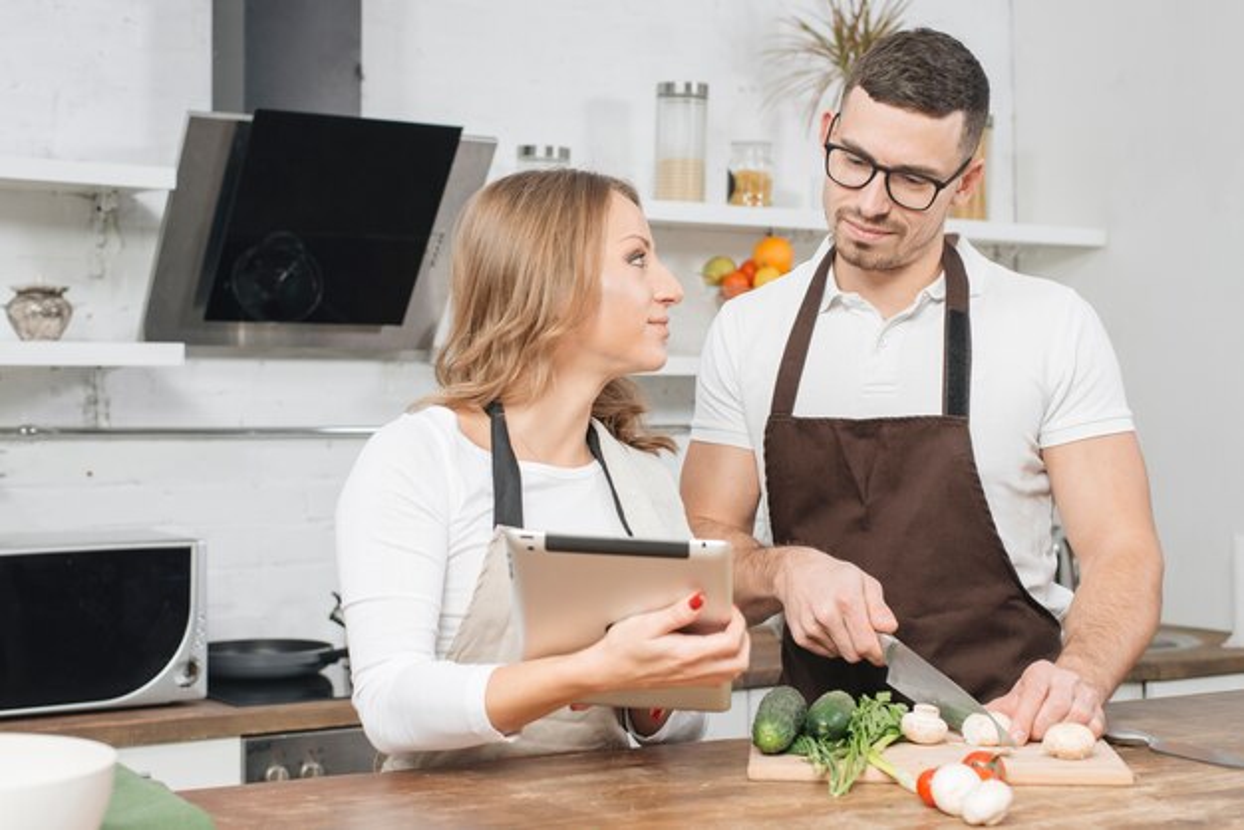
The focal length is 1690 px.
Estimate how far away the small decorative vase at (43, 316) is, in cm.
315.8
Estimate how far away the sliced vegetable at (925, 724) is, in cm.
191.7
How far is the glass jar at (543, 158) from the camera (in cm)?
368.2
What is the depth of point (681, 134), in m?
3.902
